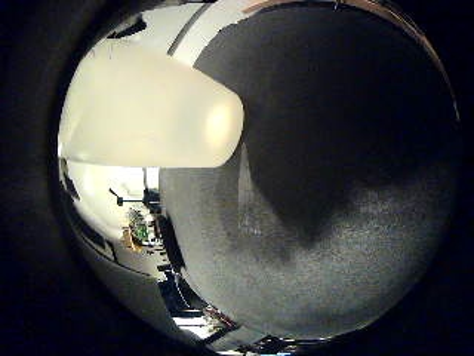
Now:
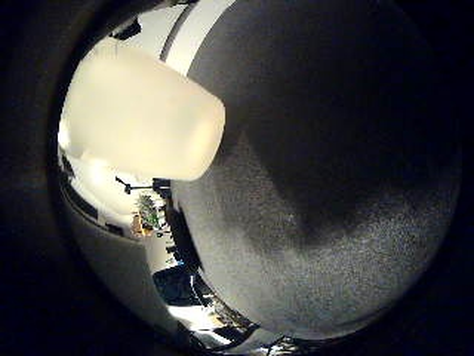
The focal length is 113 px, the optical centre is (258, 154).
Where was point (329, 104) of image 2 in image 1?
on the gripper
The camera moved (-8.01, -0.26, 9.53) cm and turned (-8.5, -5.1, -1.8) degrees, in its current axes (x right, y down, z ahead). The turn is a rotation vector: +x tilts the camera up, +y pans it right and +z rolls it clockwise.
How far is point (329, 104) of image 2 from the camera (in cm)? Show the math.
In image 1: it moves with the camera, so can't triangulate
Depth by eye ≈ 3.6 cm
